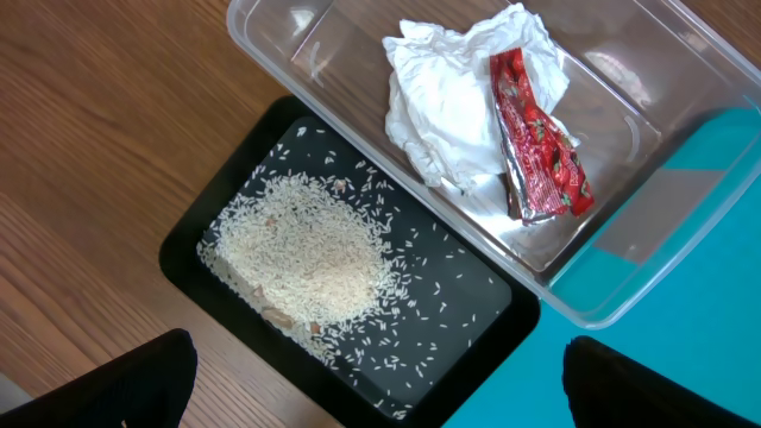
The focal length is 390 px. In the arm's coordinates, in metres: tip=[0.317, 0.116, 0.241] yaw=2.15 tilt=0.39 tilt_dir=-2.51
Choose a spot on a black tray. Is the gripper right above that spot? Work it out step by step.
Black tray: pixel (194, 238)
Going straight down, the gripper lands at: (387, 235)
Offset right in the picture ≈ -0.173 m
Offset up in the picture ≈ -0.005 m
Picture right, in the arm's axes = (cos(yaw), sin(yaw)) = (cos(2.15), sin(2.15)) = (-0.547, 0.837)
Picture up, in the arm's axes = (-sin(yaw), cos(yaw)) = (-0.837, -0.547)
Move = offset right * picture right + offset up * picture up = -0.173 * (-0.547, 0.837) + (-0.005) * (-0.837, -0.547) = (0.099, -0.142) m
Target = tip + move = (0.317, 0.116) + (0.099, -0.142) = (0.416, -0.026) m
Length of the move = sqrt(0.099^2 + (-0.142)^2) = 0.173 m
Lined up (within 0.02 m)? 0.173 >= 0.02, so no
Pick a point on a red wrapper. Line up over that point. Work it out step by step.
Red wrapper: pixel (541, 136)
Going straight down, the gripper lands at: (387, 235)
Offset right in the picture ≈ 0.114 m
Offset up in the picture ≈ 0.081 m
Picture right, in the arm's axes = (cos(yaw), sin(yaw)) = (cos(2.15), sin(2.15)) = (-0.547, 0.837)
Picture up, in the arm's axes = (-sin(yaw), cos(yaw)) = (-0.837, -0.547)
Move = offset right * picture right + offset up * picture up = 0.114 * (-0.547, 0.837) + 0.081 * (-0.837, -0.547) = (-0.130, 0.051) m
Target = tip + move = (0.317, 0.116) + (-0.130, 0.051) = (0.187, 0.167) m
Length of the move = sqrt((-0.130)^2 + 0.051^2) = 0.140 m
Already lined up (within 0.02 m)? 0.140 >= 0.02, so no
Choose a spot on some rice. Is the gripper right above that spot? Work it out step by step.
Rice: pixel (302, 257)
Going straight down, the gripper lands at: (387, 235)
Offset right in the picture ≈ -0.075 m
Offset up in the picture ≈ -0.021 m
Picture right, in the arm's axes = (cos(yaw), sin(yaw)) = (cos(2.15), sin(2.15)) = (-0.547, 0.837)
Picture up, in the arm's axes = (-sin(yaw), cos(yaw)) = (-0.837, -0.547)
Move = offset right * picture right + offset up * picture up = -0.075 * (-0.547, 0.837) + (-0.021) * (-0.837, -0.547) = (0.059, -0.051) m
Target = tip + move = (0.317, 0.116) + (0.059, -0.051) = (0.376, 0.065) m
Length of the move = sqrt(0.059^2 + (-0.051)^2) = 0.078 m
Lined up (within 0.02 m)? 0.078 >= 0.02, so no
